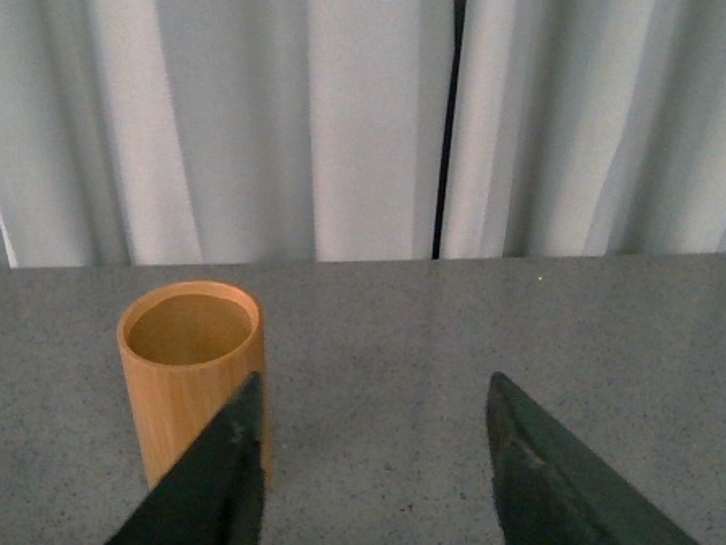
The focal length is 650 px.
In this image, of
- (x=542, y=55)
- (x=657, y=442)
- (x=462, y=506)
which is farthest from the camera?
(x=542, y=55)

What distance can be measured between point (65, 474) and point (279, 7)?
41.3 cm

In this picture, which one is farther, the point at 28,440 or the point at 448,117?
the point at 448,117

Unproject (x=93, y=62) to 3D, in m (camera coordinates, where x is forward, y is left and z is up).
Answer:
(0.562, 0.246, 0.192)

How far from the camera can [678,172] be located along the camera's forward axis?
69.5cm

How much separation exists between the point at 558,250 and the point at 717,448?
27.5 cm

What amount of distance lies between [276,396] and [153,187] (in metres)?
0.246

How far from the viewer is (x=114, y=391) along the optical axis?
49.4 cm

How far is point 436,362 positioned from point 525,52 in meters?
0.283

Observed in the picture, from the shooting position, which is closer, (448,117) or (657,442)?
(657,442)

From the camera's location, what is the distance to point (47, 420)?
18.30 inches

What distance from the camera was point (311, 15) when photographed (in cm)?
53.5

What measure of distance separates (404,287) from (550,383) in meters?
0.166

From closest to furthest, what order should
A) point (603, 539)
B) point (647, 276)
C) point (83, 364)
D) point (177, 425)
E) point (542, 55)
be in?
point (603, 539), point (177, 425), point (83, 364), point (542, 55), point (647, 276)

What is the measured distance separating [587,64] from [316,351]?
356 mm

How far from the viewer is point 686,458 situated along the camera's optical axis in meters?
0.466

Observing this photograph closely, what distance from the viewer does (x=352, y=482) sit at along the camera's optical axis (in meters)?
0.432

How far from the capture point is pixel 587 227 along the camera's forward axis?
2.217 ft

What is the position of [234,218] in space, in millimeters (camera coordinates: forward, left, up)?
(638, 130, 55)

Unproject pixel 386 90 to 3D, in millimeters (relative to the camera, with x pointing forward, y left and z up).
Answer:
(570, -20, 162)

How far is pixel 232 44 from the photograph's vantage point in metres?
0.546

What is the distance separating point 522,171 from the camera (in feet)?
2.201

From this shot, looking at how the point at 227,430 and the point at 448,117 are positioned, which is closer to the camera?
the point at 227,430
